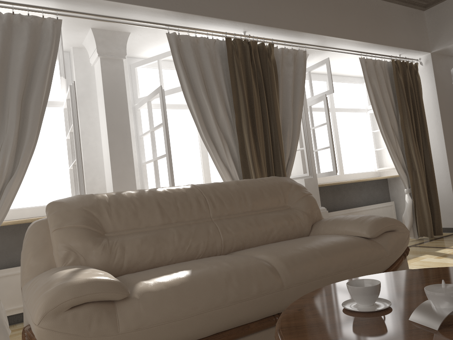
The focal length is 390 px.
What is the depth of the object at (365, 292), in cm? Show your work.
Opposite edges: (346, 286), (380, 286)
True size ~ 10.8 cm
Apparent size = 380 - 346 = 34 px
Depth = focal length * true size / apparent size = 390 * 10.8 / 34 = 123.9 cm
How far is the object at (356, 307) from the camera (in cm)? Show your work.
Opposite edges: (342, 306), (391, 304)
True size ~ 15.6 cm
Apparent size = sqrt((391 - 342)**2 + (306 - 304)**2) = 49 px
Depth = focal length * true size / apparent size = 390 * 15.6 / 49 = 124.2 cm
